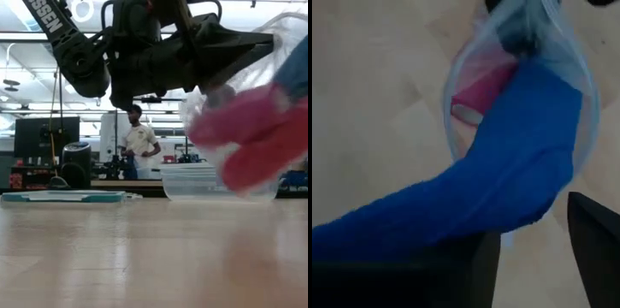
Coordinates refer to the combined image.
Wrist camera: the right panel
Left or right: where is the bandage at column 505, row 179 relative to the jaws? left
